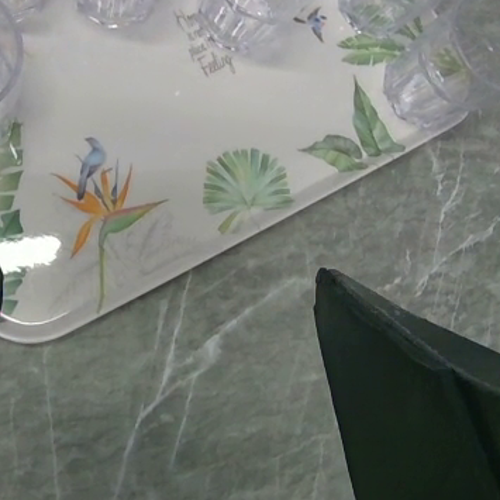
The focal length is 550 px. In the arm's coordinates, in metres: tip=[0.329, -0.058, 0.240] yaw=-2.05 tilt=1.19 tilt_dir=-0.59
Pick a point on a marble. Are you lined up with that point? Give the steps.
Marble: at (172, 424)
Spot straight below the gripper: (76, 336)
Error right in the picture ~ 0.066 m
Error up in the picture ~ -0.055 m
Picture right, in the arm's axes = (cos(yaw), sin(yaw)) = (cos(-2.05), sin(-2.05)) = (-0.461, -0.887)
Picture up, in the arm's axes = (-sin(yaw), cos(yaw)) = (0.887, -0.461)
Move = error right * picture right + error up * picture up = 0.066 * (-0.461, -0.887) + (-0.055) * (0.887, -0.461) = (-0.079, -0.033) m
Target = tip + move = (0.329, -0.058) + (-0.079, -0.033) = (0.250, -0.091) m
Length of the move = sqrt((-0.079)**2 + (-0.033)**2) = 0.086 m
Lined up (within 0.02 m)? 0.086 >= 0.02, so no
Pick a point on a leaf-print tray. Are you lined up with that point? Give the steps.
Leaf-print tray: at (159, 147)
Spot straight below the gripper: (76, 336)
Error right in the picture ~ 0.049 m
Error up in the picture ~ 0.133 m
Picture right, in the arm's axes = (cos(yaw), sin(yaw)) = (cos(-2.05), sin(-2.05)) = (-0.461, -0.887)
Picture up, in the arm's axes = (-sin(yaw), cos(yaw)) = (0.887, -0.461)
Move = error right * picture right + error up * picture up = 0.049 * (-0.461, -0.887) + 0.133 * (0.887, -0.461) = (0.095, -0.105) m
Target = tip + move = (0.329, -0.058) + (0.095, -0.105) = (0.424, -0.163) m
Length of the move = sqrt(0.095**2 + (-0.105)**2) = 0.142 m
Lined up (within 0.02 m)? 0.142 >= 0.02, so no
